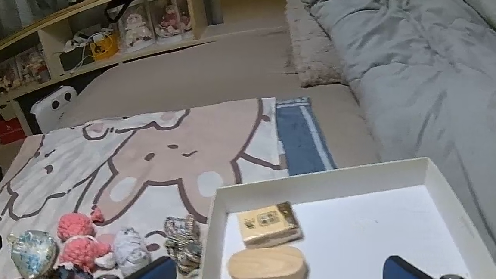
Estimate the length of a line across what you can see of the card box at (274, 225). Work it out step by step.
Physical span ≈ 7.4 cm
Edge pixels: (240, 233), (296, 220)
Span in the image = √((296 − 240)² + (233 − 220)²) = 57 px
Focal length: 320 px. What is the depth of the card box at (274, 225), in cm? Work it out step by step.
Depth = focal length × physical span / span in the image = 320 × 7.4 / 57 = 41.5 cm
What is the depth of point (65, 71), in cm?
114.9
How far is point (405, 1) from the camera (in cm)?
69.8
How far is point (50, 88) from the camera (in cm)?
114.3
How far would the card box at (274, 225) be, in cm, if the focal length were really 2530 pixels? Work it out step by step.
Depth = focal length × physical span / span in the image = 2530 × 7.4 / 57 = 328.5 cm
